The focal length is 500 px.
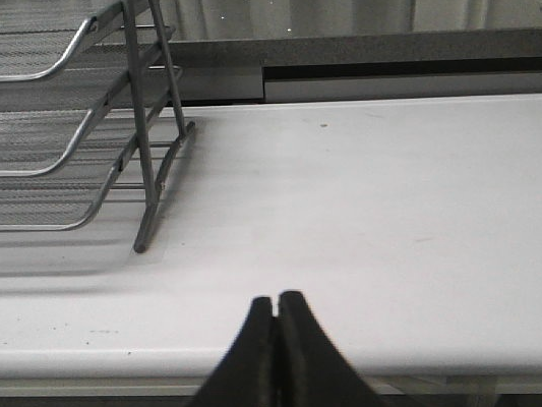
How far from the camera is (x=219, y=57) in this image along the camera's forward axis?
69.7 cm

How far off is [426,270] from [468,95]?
0.417 meters

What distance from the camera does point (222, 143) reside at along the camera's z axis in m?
0.620

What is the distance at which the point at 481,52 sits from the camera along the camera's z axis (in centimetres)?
67.7

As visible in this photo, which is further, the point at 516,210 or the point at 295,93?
the point at 295,93

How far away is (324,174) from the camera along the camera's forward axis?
54.3 cm

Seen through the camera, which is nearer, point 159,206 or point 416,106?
point 159,206

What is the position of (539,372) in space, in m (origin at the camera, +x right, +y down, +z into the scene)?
(0.173, 0.109, 0.326)

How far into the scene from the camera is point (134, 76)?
43.8 centimetres

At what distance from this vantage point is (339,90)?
72.3cm

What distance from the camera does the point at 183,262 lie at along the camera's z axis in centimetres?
42.1

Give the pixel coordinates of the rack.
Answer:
(71, 117)

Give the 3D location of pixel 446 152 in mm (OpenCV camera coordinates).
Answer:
(202, -59, 576)

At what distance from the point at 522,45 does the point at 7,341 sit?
0.682 m

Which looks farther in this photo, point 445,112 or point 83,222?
point 445,112

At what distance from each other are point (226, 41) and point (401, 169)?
0.309m

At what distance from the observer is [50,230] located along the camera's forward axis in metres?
0.392

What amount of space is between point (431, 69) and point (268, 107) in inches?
9.30
